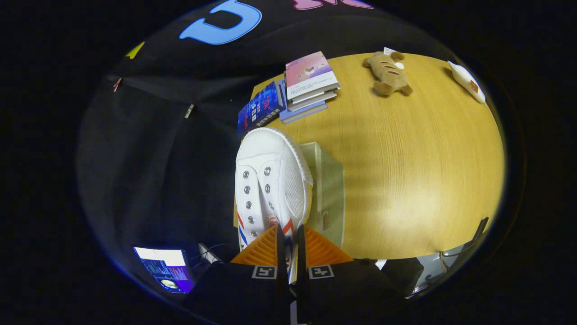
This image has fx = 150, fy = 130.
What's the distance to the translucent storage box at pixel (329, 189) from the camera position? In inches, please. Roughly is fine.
10 inches
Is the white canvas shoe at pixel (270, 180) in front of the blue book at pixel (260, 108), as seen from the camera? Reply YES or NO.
YES
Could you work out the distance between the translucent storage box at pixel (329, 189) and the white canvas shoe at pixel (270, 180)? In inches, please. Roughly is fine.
6 inches
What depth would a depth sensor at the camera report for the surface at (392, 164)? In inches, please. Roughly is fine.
12 inches
